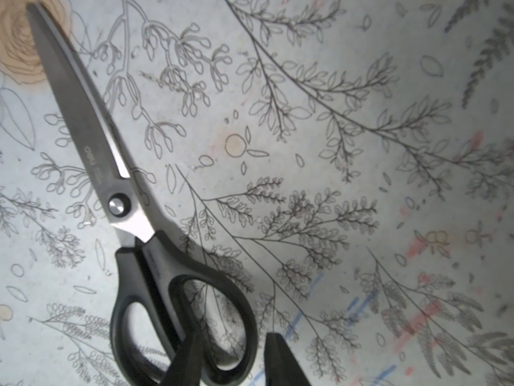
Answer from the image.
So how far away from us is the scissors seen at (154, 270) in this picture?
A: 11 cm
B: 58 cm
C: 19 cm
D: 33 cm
A
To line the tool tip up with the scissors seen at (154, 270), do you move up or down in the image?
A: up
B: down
A
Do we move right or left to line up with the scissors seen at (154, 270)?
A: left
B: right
A
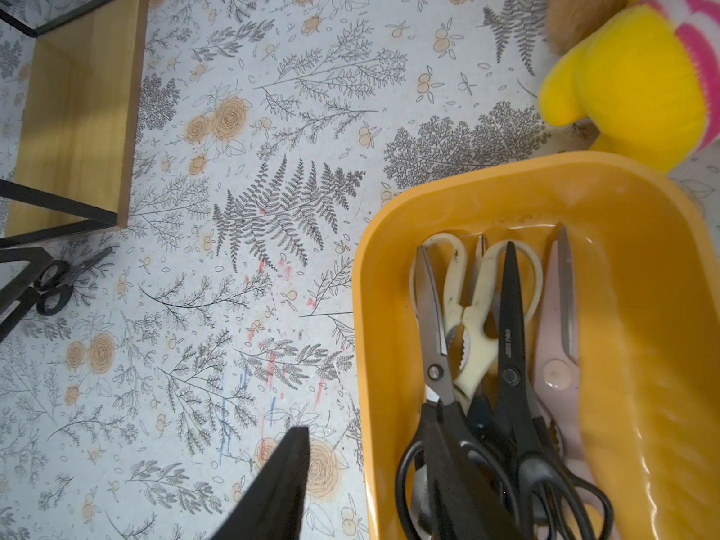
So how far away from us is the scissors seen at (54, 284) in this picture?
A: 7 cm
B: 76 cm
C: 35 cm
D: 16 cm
C
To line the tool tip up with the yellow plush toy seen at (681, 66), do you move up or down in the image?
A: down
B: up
B
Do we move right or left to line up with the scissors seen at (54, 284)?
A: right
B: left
B
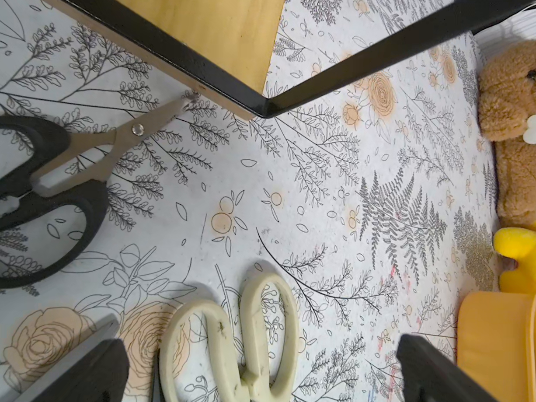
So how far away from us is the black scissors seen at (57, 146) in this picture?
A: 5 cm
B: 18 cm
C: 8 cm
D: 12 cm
D
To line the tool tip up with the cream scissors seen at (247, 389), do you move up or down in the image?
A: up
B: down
B
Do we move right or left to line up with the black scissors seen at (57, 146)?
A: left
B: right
A
